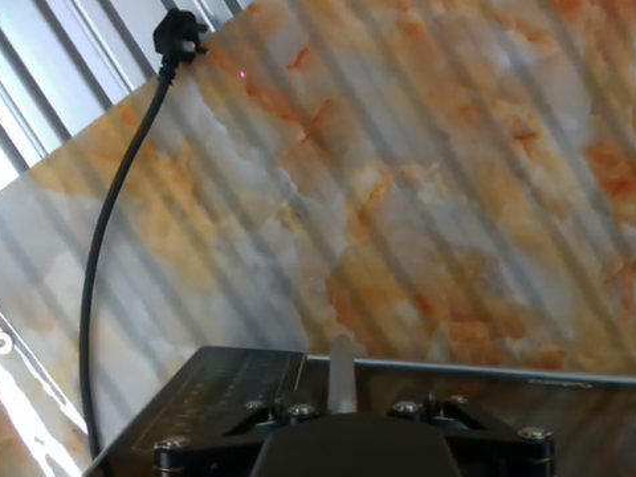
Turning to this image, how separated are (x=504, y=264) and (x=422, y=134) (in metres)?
0.121

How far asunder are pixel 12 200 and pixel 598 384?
47.5 centimetres

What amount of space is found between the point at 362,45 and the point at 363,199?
11.6 cm

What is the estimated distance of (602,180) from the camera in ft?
1.492

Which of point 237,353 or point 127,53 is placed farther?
point 127,53

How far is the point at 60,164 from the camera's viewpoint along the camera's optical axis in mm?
471

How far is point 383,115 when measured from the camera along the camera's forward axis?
458mm

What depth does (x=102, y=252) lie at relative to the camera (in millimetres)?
476

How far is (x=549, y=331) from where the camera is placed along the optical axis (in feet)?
1.530

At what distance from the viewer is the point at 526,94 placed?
1.483 ft

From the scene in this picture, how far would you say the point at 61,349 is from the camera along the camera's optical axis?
0.483 metres

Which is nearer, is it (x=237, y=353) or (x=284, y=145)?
(x=237, y=353)

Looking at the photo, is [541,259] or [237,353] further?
[541,259]

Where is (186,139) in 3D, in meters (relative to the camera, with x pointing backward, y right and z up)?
(-0.466, -0.100, 0.075)

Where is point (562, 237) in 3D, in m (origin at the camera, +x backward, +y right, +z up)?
(-0.460, 0.192, 0.001)

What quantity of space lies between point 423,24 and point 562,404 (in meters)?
0.302

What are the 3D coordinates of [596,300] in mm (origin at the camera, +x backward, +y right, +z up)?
(-463, 221, -49)

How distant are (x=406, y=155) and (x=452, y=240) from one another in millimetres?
76

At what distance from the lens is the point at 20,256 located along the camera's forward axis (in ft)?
1.569

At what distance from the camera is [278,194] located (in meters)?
0.467

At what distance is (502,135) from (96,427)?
0.393 meters
